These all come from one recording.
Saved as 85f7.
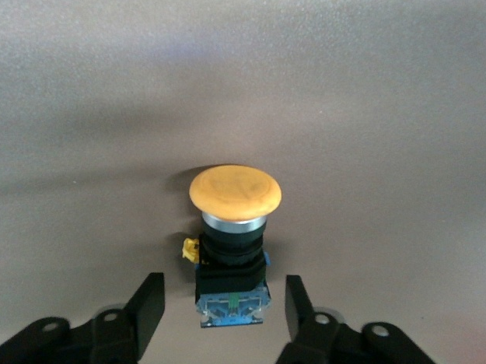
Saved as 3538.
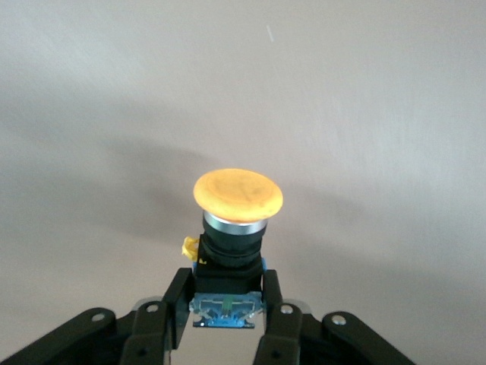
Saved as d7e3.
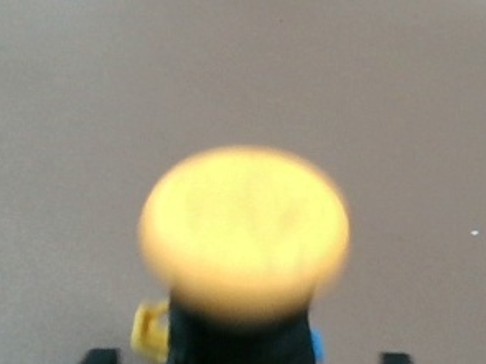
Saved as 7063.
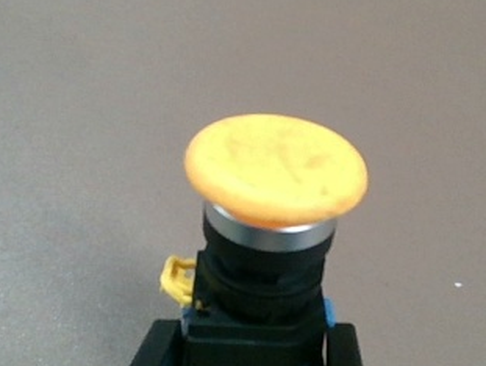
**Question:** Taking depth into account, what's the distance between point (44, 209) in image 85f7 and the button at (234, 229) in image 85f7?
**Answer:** 0.091 m

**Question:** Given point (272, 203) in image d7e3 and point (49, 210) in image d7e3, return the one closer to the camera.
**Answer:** Point (272, 203) in image d7e3

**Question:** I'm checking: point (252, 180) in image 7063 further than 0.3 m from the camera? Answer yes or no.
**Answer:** No

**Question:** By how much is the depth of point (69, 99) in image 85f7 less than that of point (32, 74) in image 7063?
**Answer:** 0.175 m

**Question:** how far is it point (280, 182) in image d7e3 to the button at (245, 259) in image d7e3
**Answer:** 0.021 m

